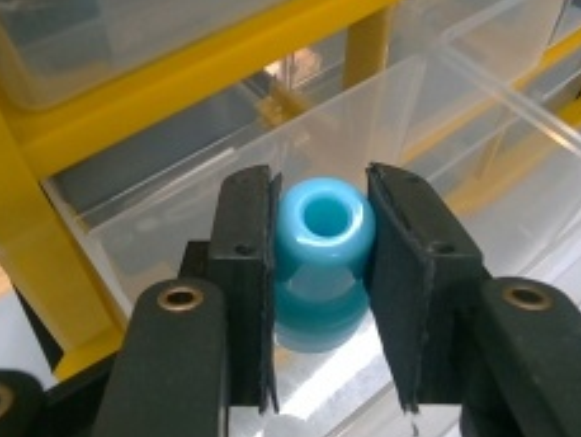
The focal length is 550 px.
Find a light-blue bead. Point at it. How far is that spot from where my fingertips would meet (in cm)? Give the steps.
Where the fingertips would meet: at (311, 212), depth ≈ 11.2 cm
Light-blue bead: at (326, 227), depth ≈ 9.8 cm
Ahead = object depth - fingertip depth = 9.8 - 11.2 = -1.4 cm
Right of the fingertips ≈ 0.1 cm
Down from the fingertips ≈ 0.2 cm
Straight-line distance = sqrt(ahead^2 + right^2 + down^2) = sqrt((-1.4)^2 + 0.1^2 + 0.2^2) = 1.4 cm
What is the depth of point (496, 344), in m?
0.06
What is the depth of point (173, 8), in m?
0.13
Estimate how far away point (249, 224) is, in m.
0.08
